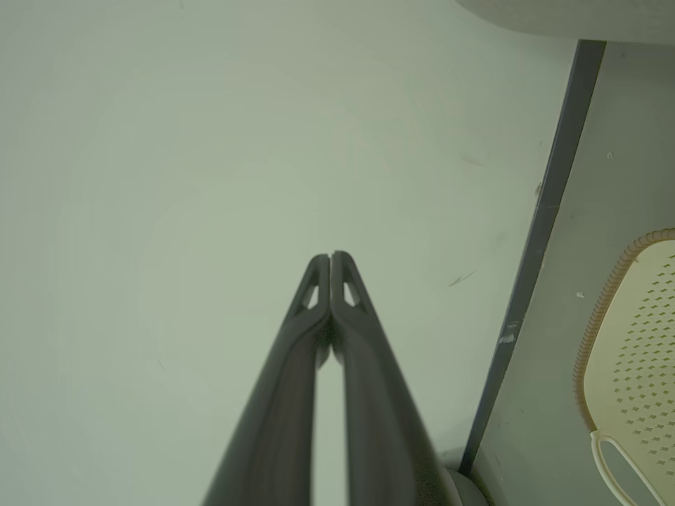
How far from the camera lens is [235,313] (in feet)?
2.189

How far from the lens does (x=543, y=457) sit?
77.9 cm

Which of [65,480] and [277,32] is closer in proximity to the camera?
[277,32]

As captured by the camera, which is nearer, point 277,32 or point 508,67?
point 277,32

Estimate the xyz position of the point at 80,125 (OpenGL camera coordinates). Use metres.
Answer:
(-0.339, 0.169, -0.431)

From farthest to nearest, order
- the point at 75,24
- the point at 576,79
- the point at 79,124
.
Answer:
the point at 576,79, the point at 79,124, the point at 75,24

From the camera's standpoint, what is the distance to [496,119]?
52.7 cm

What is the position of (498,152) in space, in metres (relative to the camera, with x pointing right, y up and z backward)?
(0.252, 0.158, -0.558)

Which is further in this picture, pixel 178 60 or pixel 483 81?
pixel 483 81

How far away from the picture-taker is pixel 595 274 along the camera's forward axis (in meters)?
0.573

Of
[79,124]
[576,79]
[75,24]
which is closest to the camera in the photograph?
[75,24]

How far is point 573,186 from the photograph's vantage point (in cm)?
59.0

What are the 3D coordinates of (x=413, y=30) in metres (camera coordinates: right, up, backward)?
(0.097, 0.282, -0.442)

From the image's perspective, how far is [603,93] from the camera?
50.6 cm

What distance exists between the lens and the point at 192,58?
41.7 centimetres

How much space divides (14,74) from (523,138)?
27.61 inches

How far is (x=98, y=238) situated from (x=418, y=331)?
638 millimetres

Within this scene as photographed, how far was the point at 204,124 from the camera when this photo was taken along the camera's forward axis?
46.5 cm

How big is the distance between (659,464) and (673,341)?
0.451 feet

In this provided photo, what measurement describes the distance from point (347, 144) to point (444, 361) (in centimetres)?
58.9

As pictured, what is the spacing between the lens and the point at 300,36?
1.397 feet

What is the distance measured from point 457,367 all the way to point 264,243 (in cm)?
58.3

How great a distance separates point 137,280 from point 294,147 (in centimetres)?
36.0
